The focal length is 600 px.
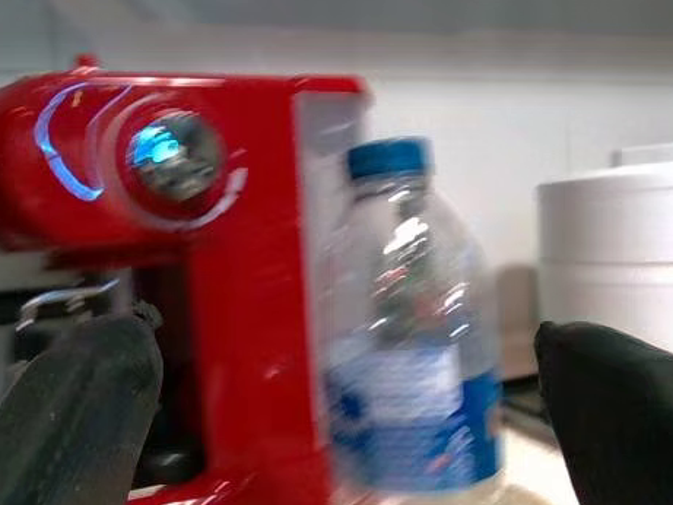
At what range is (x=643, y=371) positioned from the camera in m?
0.076

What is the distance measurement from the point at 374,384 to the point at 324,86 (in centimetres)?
23.6

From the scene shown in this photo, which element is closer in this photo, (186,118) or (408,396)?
(408,396)

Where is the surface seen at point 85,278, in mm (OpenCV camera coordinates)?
(-163, 17, 372)

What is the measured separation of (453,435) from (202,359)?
19.6 centimetres

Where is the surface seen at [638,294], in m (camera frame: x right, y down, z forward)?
(0.237, 0.033, 0.478)

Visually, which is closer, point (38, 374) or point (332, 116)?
point (38, 374)

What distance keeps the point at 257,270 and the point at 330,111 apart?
4.38 inches

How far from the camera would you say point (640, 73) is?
847 millimetres

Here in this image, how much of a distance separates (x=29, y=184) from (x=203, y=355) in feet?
0.441

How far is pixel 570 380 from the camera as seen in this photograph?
89mm

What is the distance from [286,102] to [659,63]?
711 millimetres

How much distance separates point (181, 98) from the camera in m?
0.329

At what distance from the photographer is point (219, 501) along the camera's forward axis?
0.343 m

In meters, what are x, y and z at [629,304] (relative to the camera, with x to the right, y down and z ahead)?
(0.233, 0.042, 0.483)

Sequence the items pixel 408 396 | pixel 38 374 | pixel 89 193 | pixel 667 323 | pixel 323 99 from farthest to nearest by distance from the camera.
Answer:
pixel 667 323 → pixel 323 99 → pixel 89 193 → pixel 408 396 → pixel 38 374

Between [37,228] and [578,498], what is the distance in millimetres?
297

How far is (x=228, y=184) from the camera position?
0.341 metres

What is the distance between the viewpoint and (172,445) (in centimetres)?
36.4

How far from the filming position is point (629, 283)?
484mm

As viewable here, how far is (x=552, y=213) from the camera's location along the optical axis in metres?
0.551

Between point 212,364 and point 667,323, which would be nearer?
point 212,364

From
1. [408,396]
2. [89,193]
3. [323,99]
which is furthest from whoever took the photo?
[323,99]
